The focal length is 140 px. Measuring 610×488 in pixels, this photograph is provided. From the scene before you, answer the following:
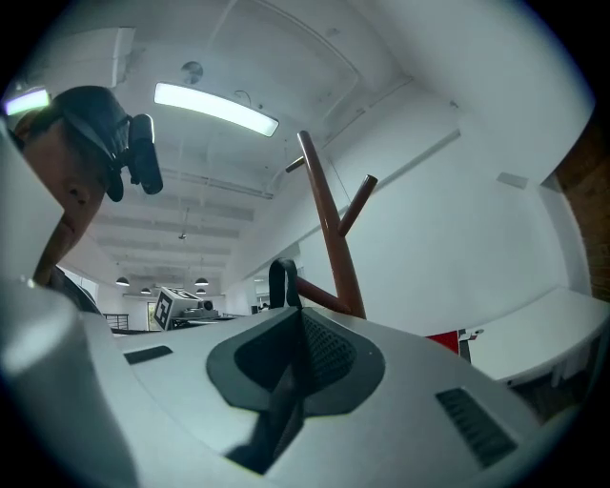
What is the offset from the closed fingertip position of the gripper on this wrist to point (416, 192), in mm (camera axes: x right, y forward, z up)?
(955, 878, 450)

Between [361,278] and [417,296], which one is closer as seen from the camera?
[417,296]

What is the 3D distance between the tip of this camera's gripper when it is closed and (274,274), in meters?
0.04

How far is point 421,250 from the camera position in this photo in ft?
3.13

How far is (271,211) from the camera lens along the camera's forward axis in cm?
289.2

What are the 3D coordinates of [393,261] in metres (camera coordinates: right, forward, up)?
(0.788, 1.131, -0.188)

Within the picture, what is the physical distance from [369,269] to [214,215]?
3344 millimetres

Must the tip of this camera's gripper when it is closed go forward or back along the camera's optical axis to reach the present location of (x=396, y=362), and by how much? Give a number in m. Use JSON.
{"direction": "back", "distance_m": 0.061}

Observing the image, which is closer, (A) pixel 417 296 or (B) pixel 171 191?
(A) pixel 417 296

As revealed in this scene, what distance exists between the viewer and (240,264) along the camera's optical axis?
431.8 centimetres

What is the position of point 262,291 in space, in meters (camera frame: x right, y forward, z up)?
(-1.241, 4.309, -1.602)

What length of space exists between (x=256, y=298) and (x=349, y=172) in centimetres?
426.5

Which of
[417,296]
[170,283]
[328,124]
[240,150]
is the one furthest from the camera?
[170,283]

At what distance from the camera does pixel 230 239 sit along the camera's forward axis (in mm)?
4374

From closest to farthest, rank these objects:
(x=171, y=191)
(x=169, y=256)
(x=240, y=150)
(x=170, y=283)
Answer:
(x=240, y=150) → (x=171, y=191) → (x=169, y=256) → (x=170, y=283)

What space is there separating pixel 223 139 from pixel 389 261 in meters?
2.54

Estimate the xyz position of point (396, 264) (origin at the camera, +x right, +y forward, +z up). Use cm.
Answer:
(80.8, 110.2, -21.0)

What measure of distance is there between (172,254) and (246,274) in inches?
114.24

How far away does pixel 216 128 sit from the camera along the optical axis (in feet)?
4.86

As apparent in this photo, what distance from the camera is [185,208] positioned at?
107.15 inches

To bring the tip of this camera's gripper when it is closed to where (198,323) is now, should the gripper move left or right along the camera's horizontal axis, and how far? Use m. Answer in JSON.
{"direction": "left", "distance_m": 0.148}

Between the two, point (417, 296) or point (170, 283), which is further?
point (170, 283)

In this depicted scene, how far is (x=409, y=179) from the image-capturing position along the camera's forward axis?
1028 millimetres

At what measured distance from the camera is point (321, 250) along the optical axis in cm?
180.1

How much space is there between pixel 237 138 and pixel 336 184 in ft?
5.06

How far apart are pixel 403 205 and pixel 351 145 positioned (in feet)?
3.11

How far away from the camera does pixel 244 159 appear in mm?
2101
